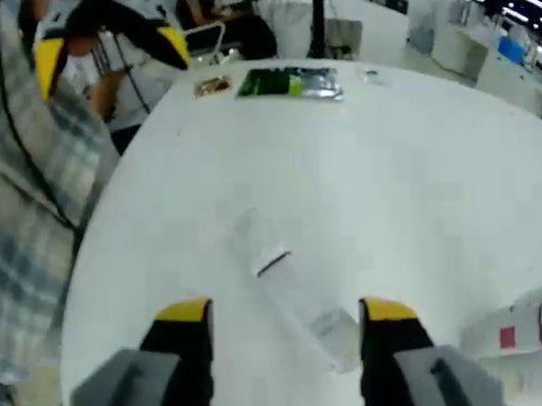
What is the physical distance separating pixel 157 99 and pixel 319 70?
65.9 centimetres

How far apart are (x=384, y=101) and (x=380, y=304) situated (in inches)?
11.83

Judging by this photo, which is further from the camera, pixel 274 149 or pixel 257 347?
pixel 274 149

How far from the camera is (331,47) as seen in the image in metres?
1.49

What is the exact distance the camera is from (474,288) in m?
0.13

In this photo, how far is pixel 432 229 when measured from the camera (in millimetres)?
165

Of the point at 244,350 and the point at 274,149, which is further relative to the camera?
the point at 274,149

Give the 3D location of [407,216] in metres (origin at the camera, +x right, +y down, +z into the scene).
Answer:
(0.118, 0.012, 0.175)

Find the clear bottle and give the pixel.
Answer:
[297,294]

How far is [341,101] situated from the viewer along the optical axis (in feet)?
0.93

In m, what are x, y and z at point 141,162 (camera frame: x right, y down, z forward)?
(-0.154, -0.046, 0.239)

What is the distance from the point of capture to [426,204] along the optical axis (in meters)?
0.18

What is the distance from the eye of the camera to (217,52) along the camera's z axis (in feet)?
4.09

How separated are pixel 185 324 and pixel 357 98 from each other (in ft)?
1.08

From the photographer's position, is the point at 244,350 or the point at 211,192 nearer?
the point at 244,350

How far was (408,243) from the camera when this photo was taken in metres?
0.16

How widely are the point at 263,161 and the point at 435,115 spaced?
10.90 inches

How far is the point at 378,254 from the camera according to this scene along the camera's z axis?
0.16 m
